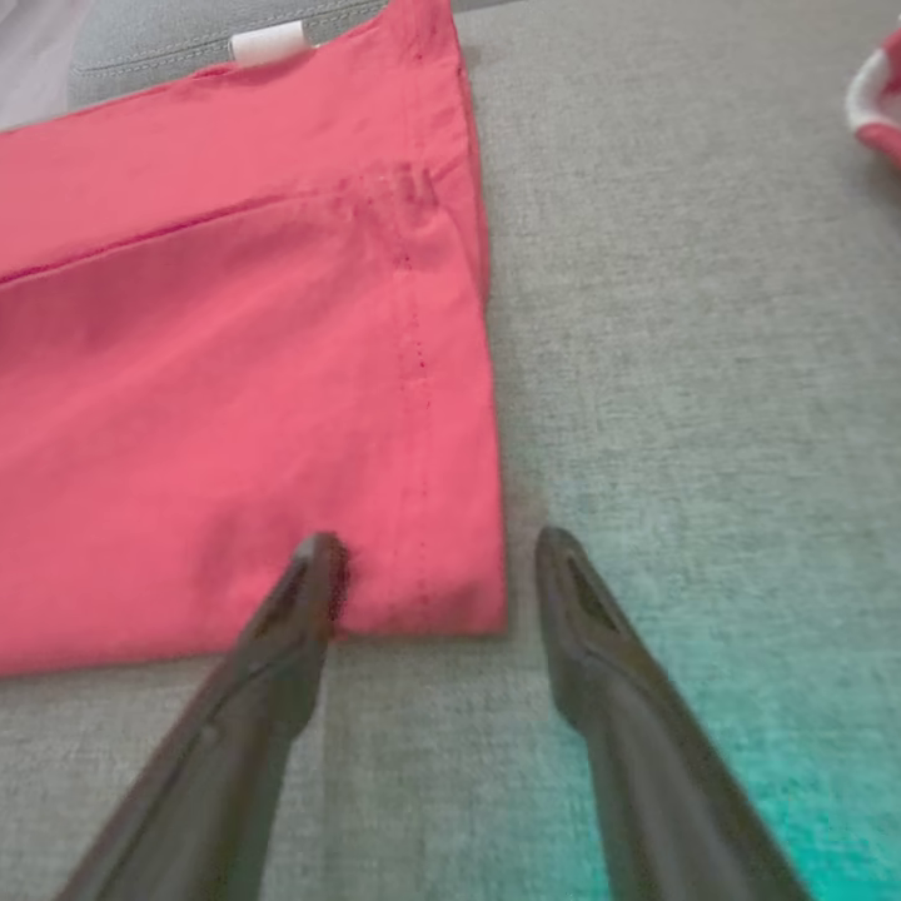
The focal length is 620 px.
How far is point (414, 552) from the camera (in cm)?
10.1
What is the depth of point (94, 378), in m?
0.140
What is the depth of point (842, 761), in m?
0.082
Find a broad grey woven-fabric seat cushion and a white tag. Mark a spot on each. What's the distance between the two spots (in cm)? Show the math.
Broad grey woven-fabric seat cushion: pixel (147, 41), depth ≈ 39.3 cm
White tag: pixel (263, 45), depth ≈ 21.2 cm
Offset in the image plane ≈ 18.9 cm
Depth offset = 39.3 - 21.2 = 18.1 cm
Total distance = sqrt(offset in the image plane^2 + depth offset^2) = sqrt(18.9^2 + 18.1^2) = 26.2 cm
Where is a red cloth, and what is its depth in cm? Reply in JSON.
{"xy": [113, 371], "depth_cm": 14.0}
